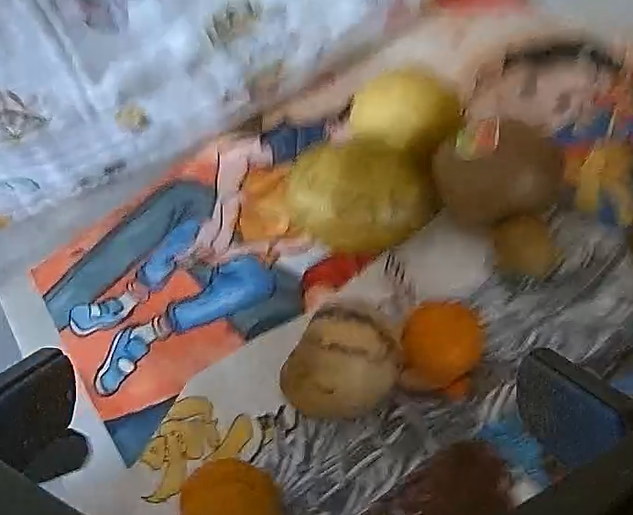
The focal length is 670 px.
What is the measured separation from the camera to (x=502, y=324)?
28.9cm

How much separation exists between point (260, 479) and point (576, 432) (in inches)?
6.48

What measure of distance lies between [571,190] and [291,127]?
7.22 inches

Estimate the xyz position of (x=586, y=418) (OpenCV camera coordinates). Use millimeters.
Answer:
(42, 26, 100)

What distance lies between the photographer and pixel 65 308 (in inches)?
14.69

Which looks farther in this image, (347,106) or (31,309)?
(347,106)

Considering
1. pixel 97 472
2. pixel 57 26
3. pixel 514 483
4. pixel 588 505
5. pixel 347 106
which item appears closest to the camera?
pixel 588 505

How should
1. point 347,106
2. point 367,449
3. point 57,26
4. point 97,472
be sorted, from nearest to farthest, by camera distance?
point 367,449, point 97,472, point 57,26, point 347,106

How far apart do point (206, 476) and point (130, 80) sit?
216mm

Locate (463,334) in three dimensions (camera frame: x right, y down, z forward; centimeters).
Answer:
(5.9, 3.1, 27.0)

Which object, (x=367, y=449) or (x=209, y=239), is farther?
(x=209, y=239)

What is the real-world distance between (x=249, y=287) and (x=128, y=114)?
119mm

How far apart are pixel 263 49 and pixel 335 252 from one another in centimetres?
12.7

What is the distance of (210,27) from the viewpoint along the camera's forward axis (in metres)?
0.356

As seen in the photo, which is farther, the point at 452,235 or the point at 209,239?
the point at 209,239

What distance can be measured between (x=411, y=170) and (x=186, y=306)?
13.3cm

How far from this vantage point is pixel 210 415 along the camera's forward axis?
294mm

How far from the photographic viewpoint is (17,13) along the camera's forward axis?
12.19 inches

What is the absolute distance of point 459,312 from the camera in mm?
275

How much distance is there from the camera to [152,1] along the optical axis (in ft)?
1.098

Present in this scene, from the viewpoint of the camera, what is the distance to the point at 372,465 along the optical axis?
10.15 inches

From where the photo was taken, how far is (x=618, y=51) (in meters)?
0.391

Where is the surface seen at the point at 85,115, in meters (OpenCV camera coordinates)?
(-0.126, -0.076, 0.354)
